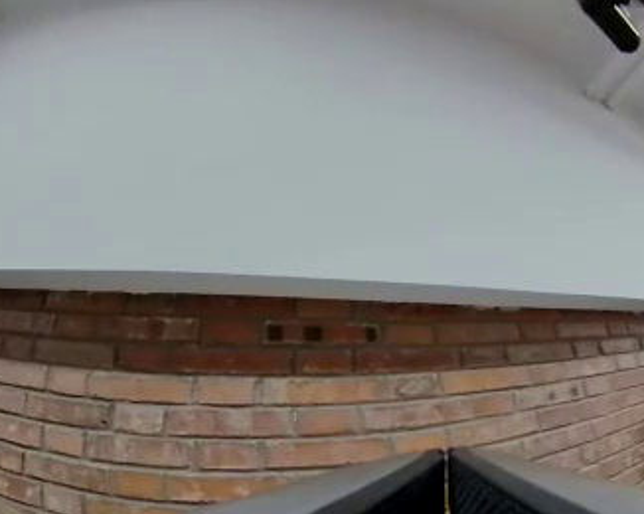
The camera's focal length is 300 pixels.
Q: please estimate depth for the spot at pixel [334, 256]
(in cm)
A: 53
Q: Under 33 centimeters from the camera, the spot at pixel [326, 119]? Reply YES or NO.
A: NO
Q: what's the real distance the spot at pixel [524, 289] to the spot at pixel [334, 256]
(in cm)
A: 40
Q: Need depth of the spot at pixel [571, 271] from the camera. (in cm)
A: 54
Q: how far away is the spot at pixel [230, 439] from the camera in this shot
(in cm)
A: 50
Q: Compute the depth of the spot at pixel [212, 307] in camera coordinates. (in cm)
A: 63
